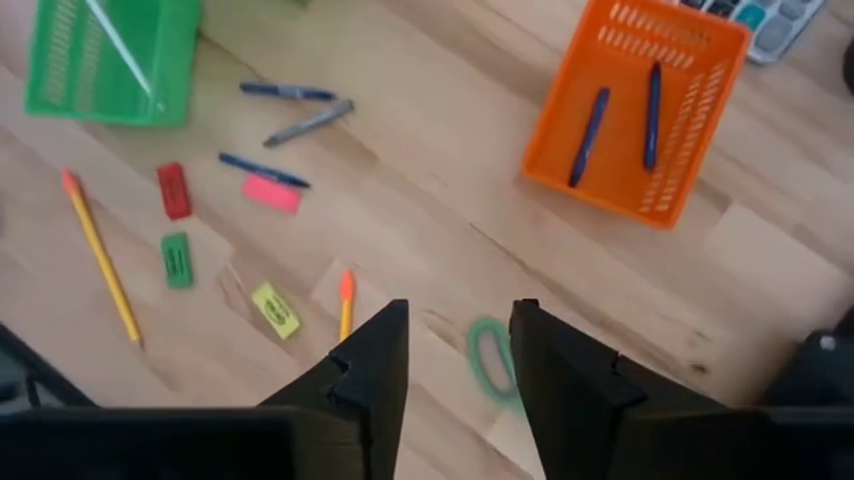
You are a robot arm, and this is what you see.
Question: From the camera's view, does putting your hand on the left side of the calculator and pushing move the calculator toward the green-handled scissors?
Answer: no

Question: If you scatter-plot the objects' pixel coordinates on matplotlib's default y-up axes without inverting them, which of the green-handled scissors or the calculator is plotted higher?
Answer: the green-handled scissors

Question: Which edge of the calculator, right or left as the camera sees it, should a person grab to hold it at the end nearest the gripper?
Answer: left

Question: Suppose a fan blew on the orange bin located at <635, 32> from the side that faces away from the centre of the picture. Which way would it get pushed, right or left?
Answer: left

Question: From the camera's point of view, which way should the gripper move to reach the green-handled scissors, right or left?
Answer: right

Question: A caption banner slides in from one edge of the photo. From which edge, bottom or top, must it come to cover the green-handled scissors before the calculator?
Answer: bottom

